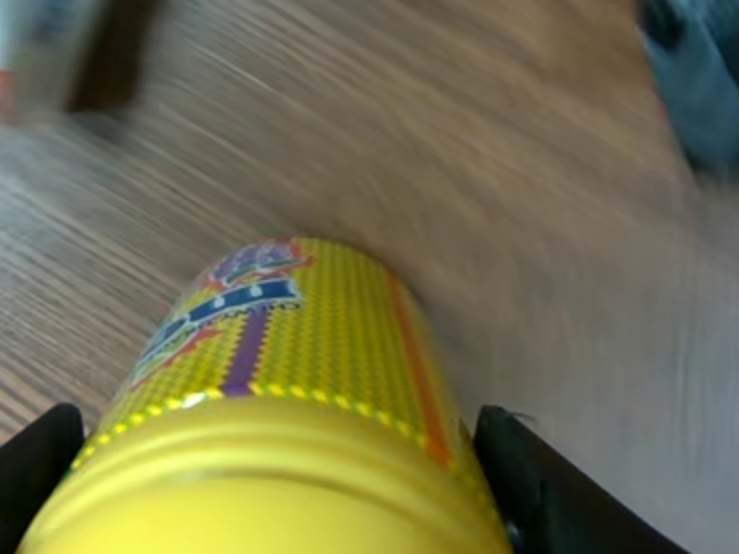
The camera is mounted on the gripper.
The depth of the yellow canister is 2.4in.
